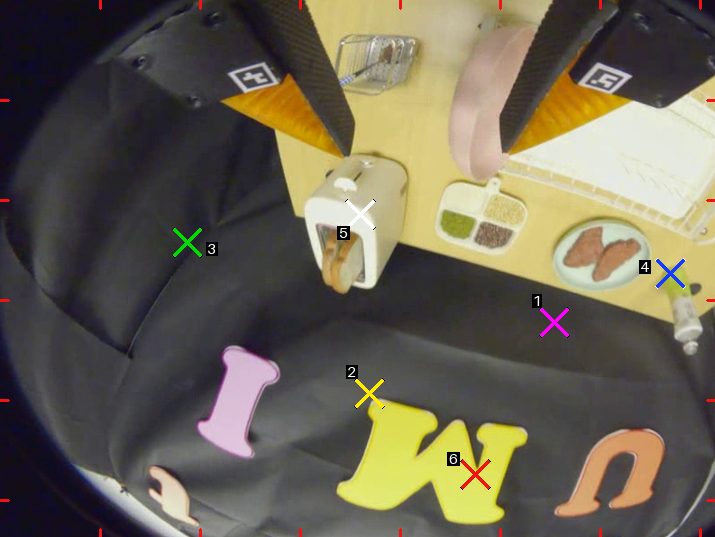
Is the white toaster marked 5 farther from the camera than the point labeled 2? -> no
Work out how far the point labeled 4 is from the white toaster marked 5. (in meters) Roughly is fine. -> 0.63 m
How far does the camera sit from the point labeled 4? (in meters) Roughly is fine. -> 0.32 m
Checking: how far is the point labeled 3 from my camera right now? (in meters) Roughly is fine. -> 0.82 m
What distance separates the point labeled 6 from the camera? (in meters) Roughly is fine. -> 0.40 m
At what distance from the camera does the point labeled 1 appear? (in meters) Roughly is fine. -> 0.56 m
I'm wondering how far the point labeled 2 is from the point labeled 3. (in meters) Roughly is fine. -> 0.74 m
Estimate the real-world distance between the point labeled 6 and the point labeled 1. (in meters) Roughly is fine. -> 0.45 m
